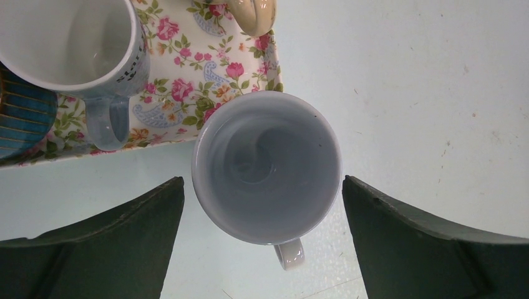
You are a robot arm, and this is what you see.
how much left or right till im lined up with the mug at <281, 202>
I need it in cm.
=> right: 1.2 cm
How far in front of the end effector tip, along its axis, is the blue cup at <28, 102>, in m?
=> 0.050 m
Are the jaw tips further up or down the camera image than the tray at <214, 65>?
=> down
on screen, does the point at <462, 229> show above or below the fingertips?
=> below
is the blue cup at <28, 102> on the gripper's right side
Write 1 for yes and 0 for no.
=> 0
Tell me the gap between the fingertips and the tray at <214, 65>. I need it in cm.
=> 13.6 cm
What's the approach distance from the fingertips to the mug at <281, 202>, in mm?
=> 7 mm
